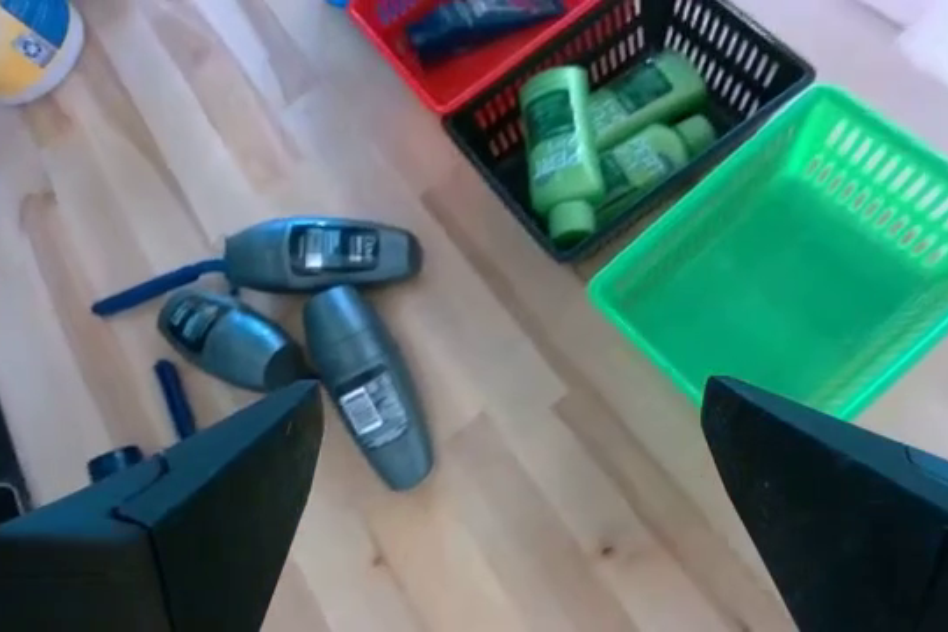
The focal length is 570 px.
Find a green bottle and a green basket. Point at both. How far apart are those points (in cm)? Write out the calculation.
Green bottle: at (567, 181), depth ~ 28.1 cm
Green basket: at (833, 251), depth ~ 29.4 cm
Offset across the image ~ 14.3 cm
Depth offset = 29.4 - 28.1 = 1.3 cm
Distance = sqrt(offset across the image**2 + depth offset**2) = sqrt(14.3**2 + 1.3**2) = 14.4 cm
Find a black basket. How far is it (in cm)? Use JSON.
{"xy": [754, 72], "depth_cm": 29.7}
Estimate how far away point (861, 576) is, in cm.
7.1
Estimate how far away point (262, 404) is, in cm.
9.2
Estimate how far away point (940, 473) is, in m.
0.067
